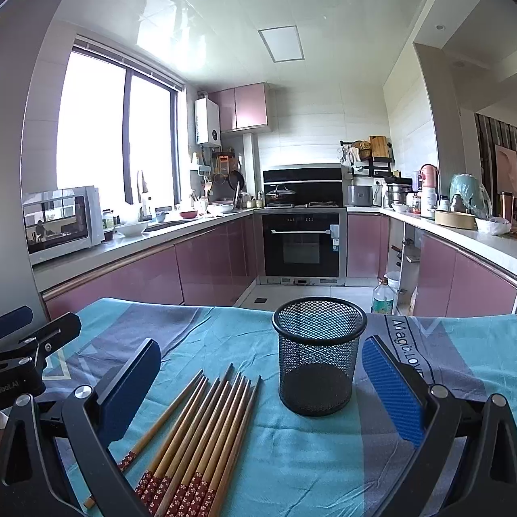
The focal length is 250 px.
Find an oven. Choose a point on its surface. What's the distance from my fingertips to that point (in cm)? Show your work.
Where the fingertips would meet: pixel (262, 339), depth ≈ 12.9 cm
Oven: pixel (304, 242), depth ≈ 230.7 cm
Ahead = object depth - fingertip depth = 230.7 - 12.9 = 217.8 cm
Right of the fingertips ≈ 41.4 cm
Down from the fingertips ≈ -30.8 cm
Straight-line distance = √(ahead² + right² + down²) = √(217.8² + 41.4² + (-30.8)²) = 223.8 cm
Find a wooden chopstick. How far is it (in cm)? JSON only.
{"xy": [145, 439], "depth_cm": 17.3}
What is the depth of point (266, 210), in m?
2.299
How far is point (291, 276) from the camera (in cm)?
245.0
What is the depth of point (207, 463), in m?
0.155
